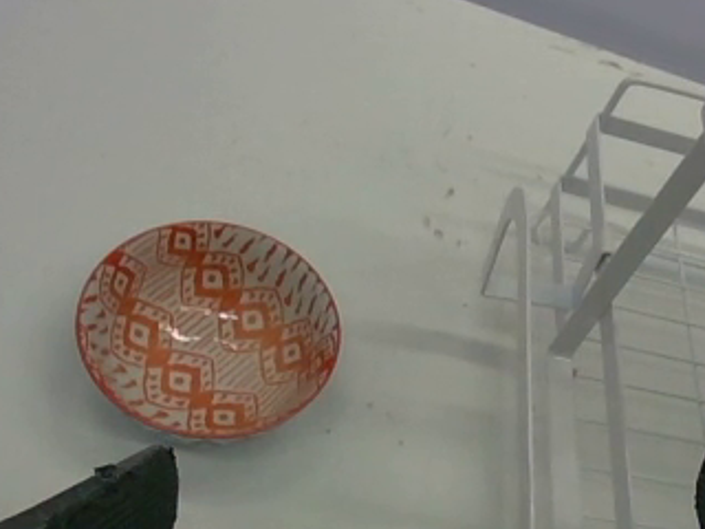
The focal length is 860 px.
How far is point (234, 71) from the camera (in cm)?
55.4
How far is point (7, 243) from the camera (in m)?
0.443
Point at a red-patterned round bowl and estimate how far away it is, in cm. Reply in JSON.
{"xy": [208, 325], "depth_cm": 44.0}
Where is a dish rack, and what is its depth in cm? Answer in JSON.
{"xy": [684, 320], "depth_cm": 55.8}
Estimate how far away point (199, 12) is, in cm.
57.3
